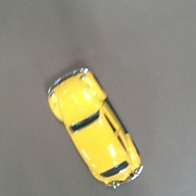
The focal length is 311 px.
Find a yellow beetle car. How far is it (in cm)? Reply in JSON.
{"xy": [96, 128], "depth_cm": 24.8}
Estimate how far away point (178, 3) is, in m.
0.261
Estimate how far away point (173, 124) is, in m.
0.280
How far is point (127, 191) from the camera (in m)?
0.292
